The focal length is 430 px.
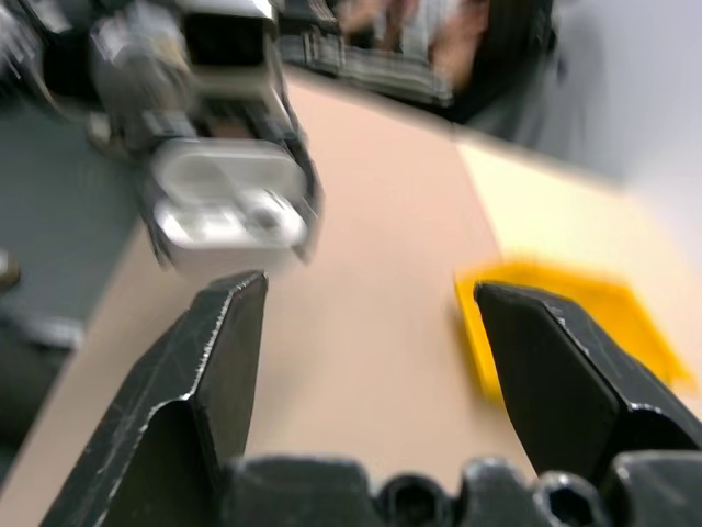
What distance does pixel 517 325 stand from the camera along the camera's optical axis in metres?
0.083

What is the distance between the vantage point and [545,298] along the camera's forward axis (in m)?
0.077

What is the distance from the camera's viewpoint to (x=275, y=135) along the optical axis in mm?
202

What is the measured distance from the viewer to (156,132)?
18.4cm

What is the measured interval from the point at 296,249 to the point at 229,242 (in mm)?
23

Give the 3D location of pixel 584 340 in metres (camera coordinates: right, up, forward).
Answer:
(0.037, -0.012, 0.067)

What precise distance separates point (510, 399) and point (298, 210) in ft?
0.317

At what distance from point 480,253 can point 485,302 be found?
1.395 ft

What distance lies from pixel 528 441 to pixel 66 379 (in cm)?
26.9

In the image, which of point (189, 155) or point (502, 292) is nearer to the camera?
point (502, 292)

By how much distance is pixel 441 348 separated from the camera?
369 mm

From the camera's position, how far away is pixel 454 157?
0.698m

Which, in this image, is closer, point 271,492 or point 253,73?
point 271,492

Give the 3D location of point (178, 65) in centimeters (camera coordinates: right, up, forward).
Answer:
(-7.5, 8.9, 19.4)

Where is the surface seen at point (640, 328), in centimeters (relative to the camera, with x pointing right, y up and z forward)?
(26.6, -6.0, 38.8)

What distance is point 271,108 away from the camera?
8.20 inches

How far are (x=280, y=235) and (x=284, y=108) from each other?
10.7 cm

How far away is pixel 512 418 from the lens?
0.285 ft

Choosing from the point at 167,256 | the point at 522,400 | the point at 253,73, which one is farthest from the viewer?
the point at 253,73

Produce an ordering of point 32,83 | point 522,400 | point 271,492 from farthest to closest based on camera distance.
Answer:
point 32,83 > point 522,400 > point 271,492

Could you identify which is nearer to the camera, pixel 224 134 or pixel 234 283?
pixel 234 283

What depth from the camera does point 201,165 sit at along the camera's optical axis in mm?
150

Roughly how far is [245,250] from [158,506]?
0.099 m
